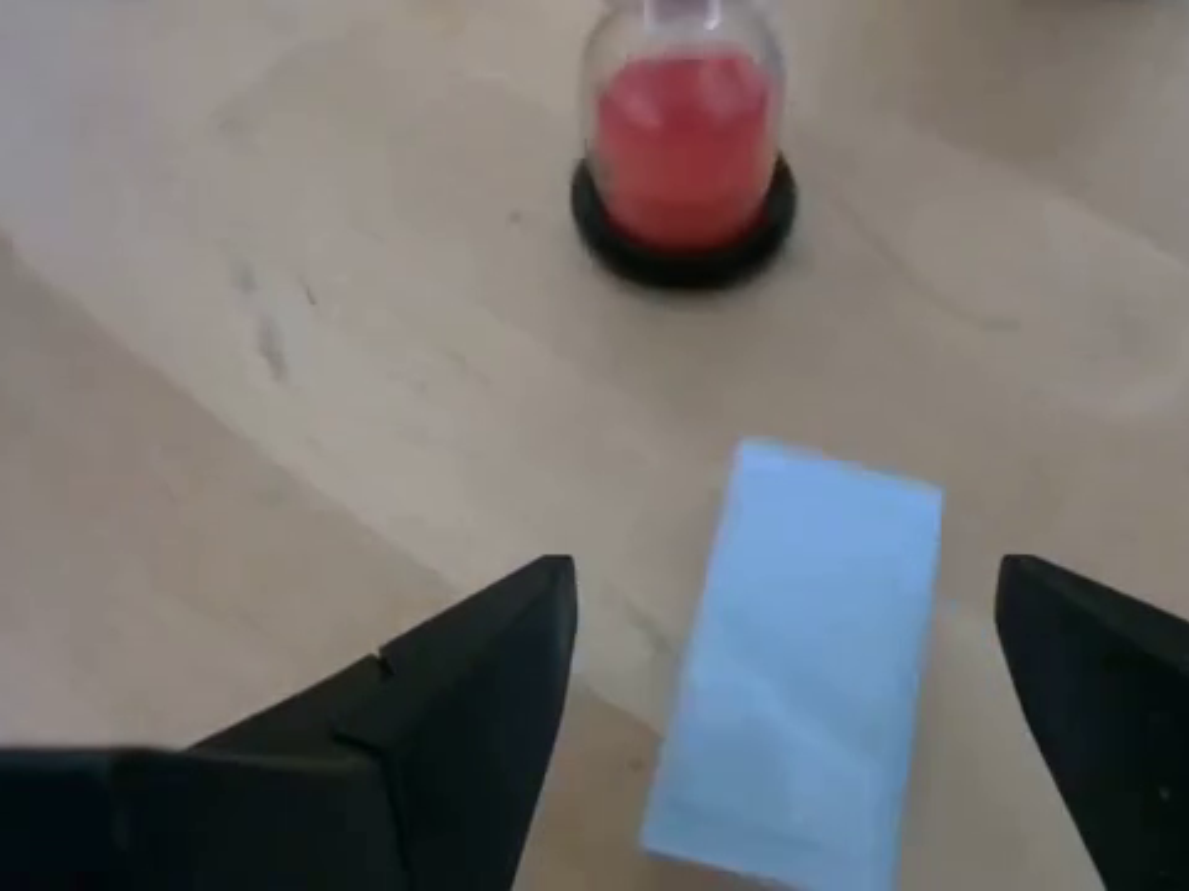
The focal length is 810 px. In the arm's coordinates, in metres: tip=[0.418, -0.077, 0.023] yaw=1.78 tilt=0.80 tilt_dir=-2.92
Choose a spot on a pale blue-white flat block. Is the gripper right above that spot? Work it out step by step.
Pale blue-white flat block: at (806, 657)
Spot straight below the gripper: (776, 611)
Gap right in the image ≈ 0.005 m
Gap up in the image ≈ -0.006 m
Image right, in the arm's axes = (cos(yaw), sin(yaw)) = (cos(1.78), sin(1.78)) = (-0.208, 0.978)
Image up, in the arm's axes = (-sin(yaw), cos(yaw)) = (-0.978, -0.208)
Move = gap right × image right + gap up × image up = 0.005 × (-0.208, 0.978) + (-0.006) × (-0.978, -0.208) = (0.005, 0.006) m
Goal = tip + move = (0.418, -0.077) + (0.005, 0.006) = (0.423, -0.071) m
Length of the move = √(0.005² + 0.006²) = 0.008 m
Lined up (within 0.02 m)? 0.008 < 0.02, so yes
